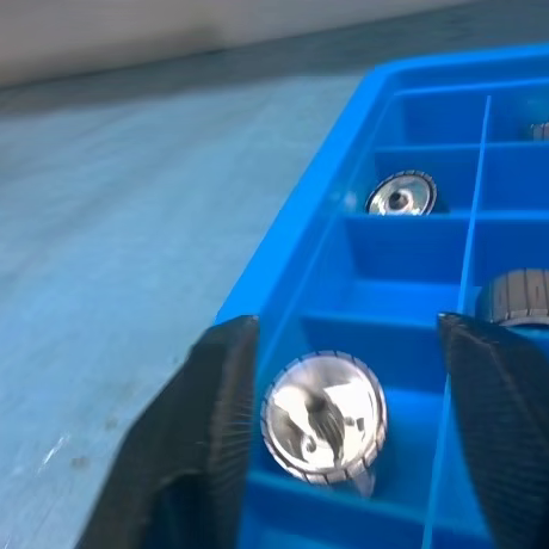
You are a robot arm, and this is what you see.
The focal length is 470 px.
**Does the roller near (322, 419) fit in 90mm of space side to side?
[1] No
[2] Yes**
2

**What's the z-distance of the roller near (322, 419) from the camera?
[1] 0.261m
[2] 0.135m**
2

